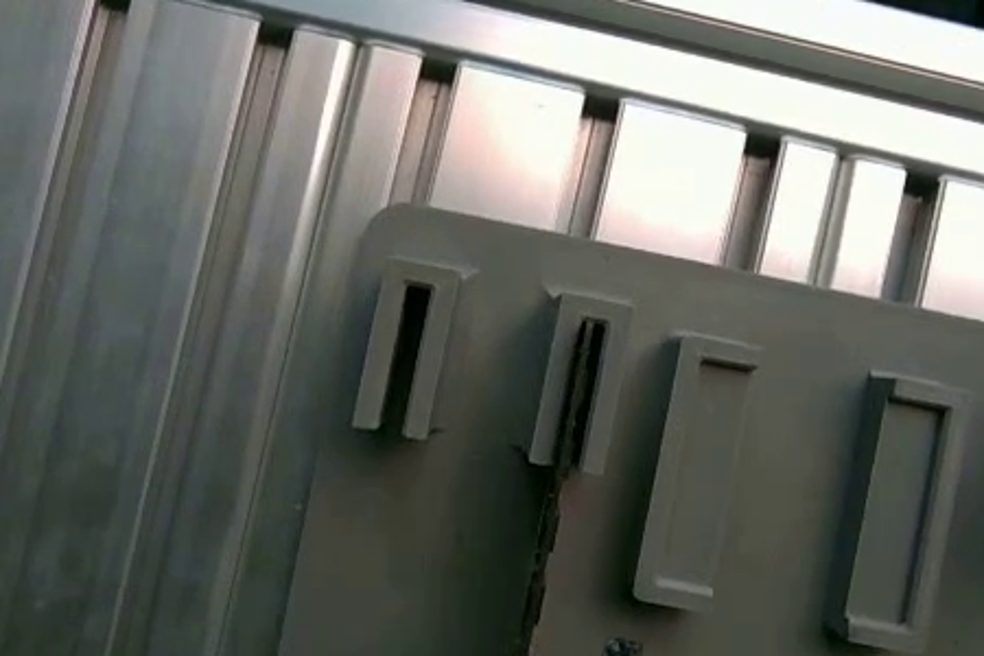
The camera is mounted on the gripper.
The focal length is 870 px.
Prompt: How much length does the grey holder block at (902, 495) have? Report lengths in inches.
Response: Somewhere around 2.3 in.

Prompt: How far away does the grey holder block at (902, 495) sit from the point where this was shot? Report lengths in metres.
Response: That's 0.189 m.

